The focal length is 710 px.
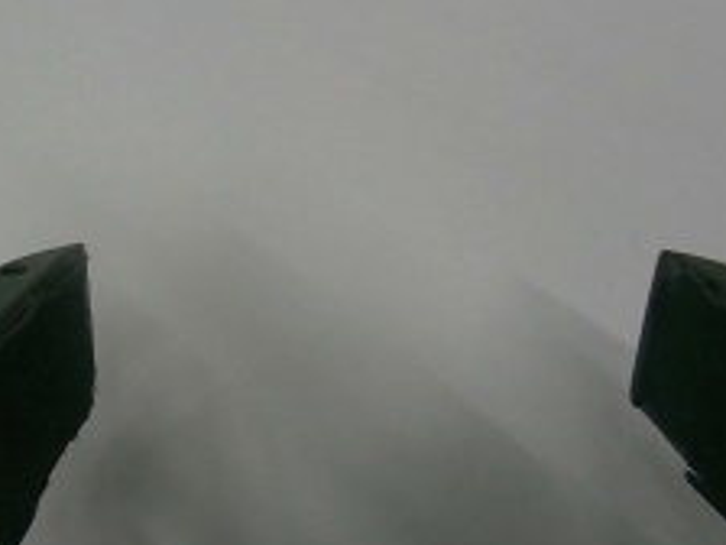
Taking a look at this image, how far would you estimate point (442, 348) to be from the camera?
14.6 centimetres

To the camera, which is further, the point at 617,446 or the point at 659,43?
the point at 659,43

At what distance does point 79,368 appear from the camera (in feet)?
0.294

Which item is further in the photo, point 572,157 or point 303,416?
point 572,157

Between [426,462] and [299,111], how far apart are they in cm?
9.0

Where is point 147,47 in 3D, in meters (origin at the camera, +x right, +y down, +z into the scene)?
(-0.056, -0.059, 0.178)

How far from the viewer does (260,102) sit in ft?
0.572

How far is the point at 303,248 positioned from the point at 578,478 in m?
0.071

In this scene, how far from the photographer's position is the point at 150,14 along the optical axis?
7.26 inches

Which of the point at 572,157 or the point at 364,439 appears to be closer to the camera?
the point at 364,439

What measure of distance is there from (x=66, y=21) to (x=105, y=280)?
8.2cm

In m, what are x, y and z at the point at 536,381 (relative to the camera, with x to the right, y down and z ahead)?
(0.034, 0.022, 0.146)

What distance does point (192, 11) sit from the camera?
7.42 inches

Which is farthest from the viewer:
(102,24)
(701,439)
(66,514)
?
(102,24)

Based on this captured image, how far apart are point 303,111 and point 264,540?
0.102 meters

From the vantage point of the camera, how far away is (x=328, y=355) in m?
0.141

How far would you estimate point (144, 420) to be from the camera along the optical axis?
12.7 cm

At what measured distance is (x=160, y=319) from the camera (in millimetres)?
138

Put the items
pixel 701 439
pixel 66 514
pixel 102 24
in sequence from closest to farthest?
pixel 701 439 → pixel 66 514 → pixel 102 24

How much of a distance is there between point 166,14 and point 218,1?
16 millimetres

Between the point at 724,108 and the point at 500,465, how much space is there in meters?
0.131

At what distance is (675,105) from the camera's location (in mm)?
202

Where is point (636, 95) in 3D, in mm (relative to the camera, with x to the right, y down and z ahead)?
(75, -49, 202)
